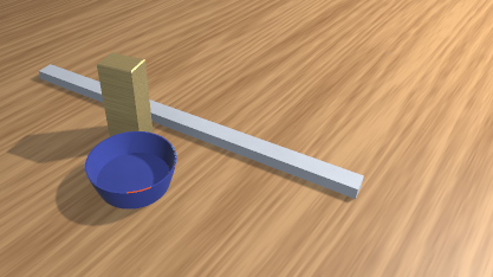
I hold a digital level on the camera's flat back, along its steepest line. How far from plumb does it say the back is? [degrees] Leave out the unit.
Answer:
40
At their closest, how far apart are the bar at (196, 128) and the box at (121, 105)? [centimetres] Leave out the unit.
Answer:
1
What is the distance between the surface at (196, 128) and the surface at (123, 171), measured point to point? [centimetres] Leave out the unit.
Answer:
6
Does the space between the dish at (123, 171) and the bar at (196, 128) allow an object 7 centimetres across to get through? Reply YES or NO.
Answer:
NO
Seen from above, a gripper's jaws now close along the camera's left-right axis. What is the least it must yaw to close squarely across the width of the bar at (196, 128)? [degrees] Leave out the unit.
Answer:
65
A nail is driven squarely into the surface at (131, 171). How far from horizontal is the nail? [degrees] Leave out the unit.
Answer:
90
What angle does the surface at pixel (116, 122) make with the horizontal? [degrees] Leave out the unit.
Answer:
90
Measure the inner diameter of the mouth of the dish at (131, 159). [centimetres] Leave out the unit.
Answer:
5
